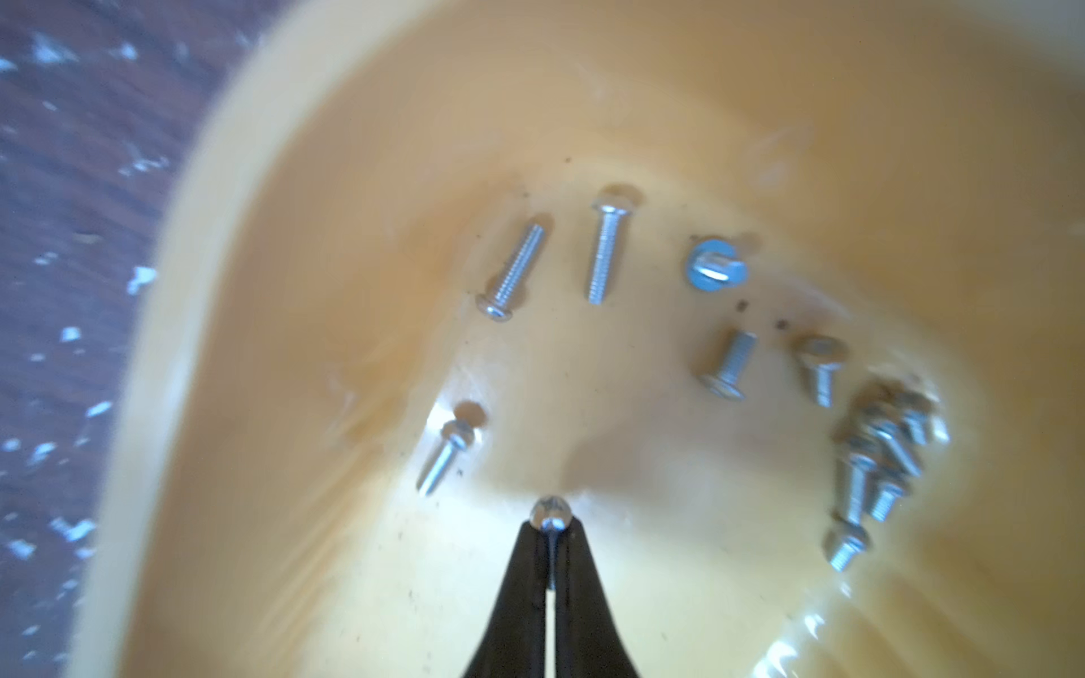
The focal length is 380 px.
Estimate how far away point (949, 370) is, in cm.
9.6
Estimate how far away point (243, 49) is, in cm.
8.7
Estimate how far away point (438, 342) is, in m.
0.099
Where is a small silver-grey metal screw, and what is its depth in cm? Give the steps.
Location: (491, 302)
Edge pixels: (487, 315), (543, 238)
Apparent span = √((543 − 487)² + (315 − 238)²) = 95 px
Real span ≈ 2.3 cm
Distance from the camera = focal length × real span / apparent span = 380 × 2.3 / 95 = 9.2 cm
